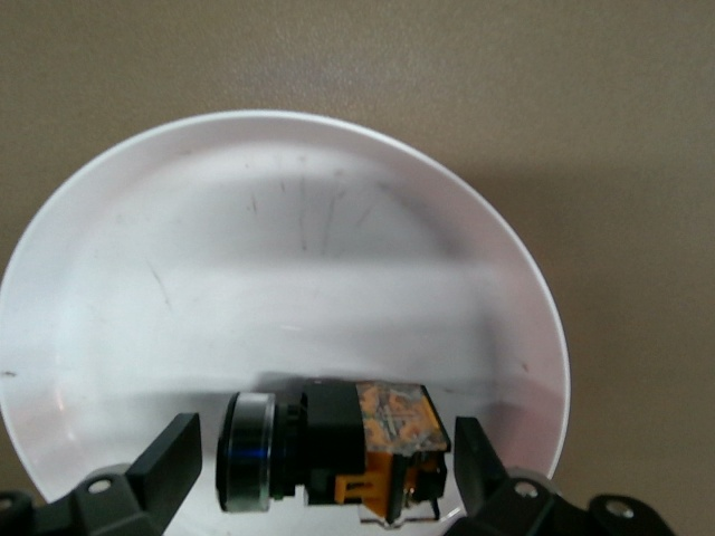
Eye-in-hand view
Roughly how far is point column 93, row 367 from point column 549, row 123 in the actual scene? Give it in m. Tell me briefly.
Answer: The distance from point column 93, row 367 to point column 549, row 123 is 0.174 metres.
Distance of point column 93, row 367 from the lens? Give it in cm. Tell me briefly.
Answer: Point column 93, row 367 is at a depth of 15.4 centimetres.
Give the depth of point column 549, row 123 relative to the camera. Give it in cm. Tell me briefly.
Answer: Along the camera's viewing axis, point column 549, row 123 is 12.9 centimetres out.
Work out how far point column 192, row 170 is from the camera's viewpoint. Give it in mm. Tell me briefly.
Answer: In camera coordinates, point column 192, row 170 has a depth of 131 millimetres.
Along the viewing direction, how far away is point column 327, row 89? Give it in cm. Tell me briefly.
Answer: The z-distance from the camera to point column 327, row 89 is 12.9 centimetres.
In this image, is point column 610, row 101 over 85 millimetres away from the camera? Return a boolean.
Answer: True
